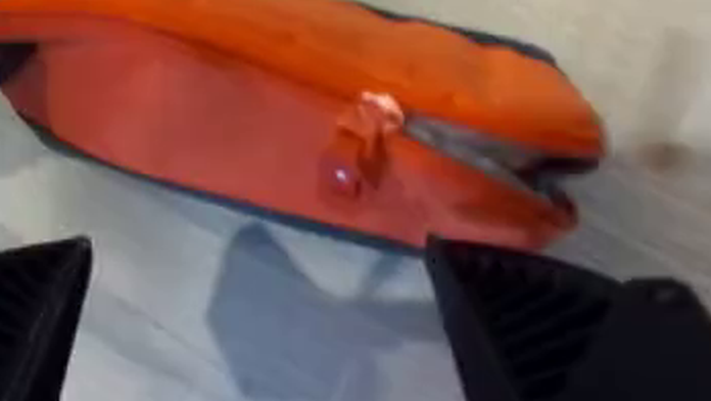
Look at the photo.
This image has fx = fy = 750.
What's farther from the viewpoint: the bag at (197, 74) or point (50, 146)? That's point (50, 146).
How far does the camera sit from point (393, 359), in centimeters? About 29.1 cm.
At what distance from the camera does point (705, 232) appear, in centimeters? Roughly 26.7 cm from the viewpoint.
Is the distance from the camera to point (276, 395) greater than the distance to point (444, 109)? Yes
